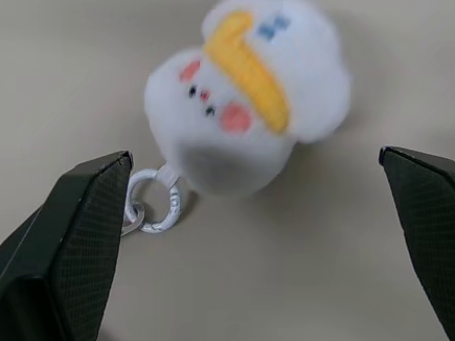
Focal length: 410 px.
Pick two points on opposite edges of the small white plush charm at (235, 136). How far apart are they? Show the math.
Real size: about 5.2 cm
Endpoints: (171, 57), (270, 180)
Size in the image = sqrt((270 - 171)^2 + (180 - 57)^2) = 158 px
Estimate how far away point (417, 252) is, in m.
0.088
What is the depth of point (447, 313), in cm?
7.7
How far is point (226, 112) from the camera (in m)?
0.123
